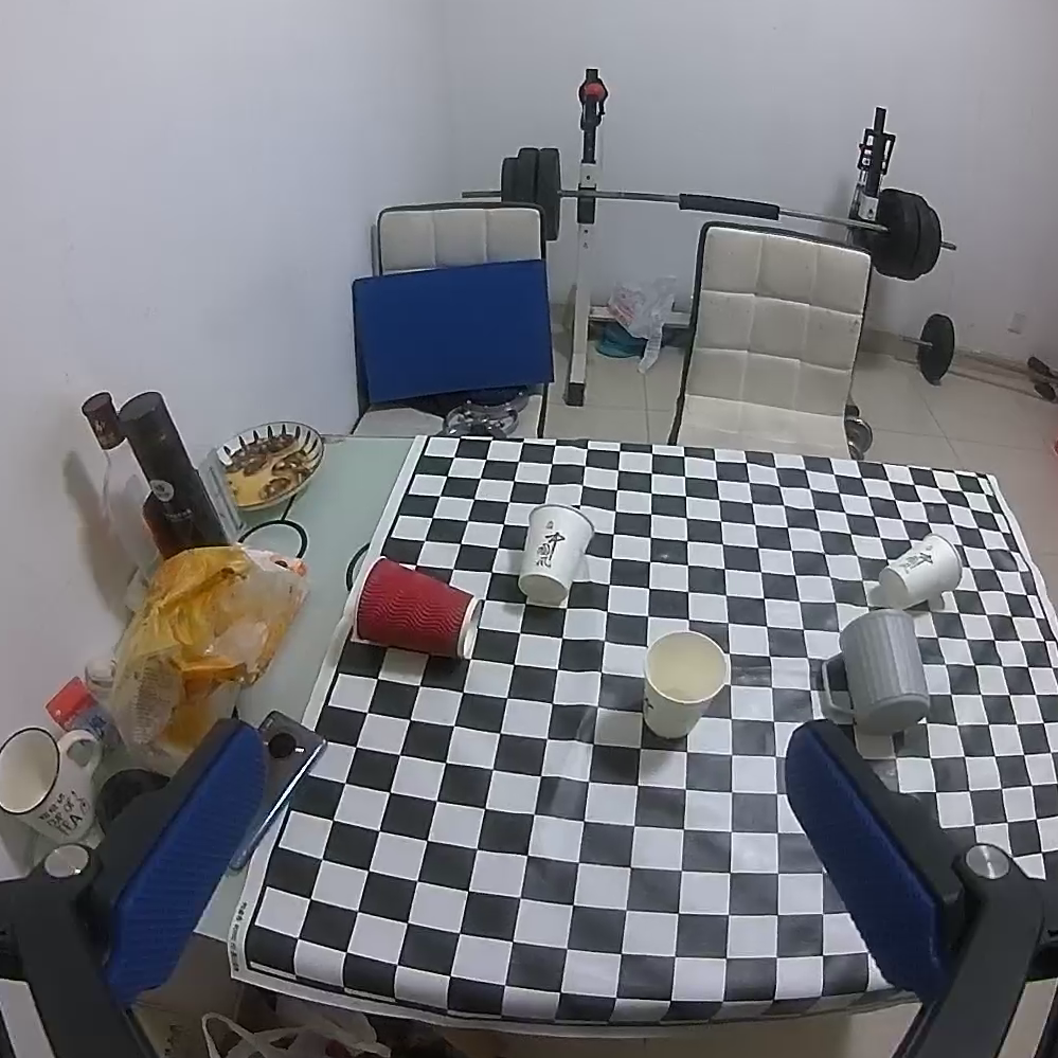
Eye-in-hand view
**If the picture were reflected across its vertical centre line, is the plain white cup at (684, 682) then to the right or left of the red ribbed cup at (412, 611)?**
left

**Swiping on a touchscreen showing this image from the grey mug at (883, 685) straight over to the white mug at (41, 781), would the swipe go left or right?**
left

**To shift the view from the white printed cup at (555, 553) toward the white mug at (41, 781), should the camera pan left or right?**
left

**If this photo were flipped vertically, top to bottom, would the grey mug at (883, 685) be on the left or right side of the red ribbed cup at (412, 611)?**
right

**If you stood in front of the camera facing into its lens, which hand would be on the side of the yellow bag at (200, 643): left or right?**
right

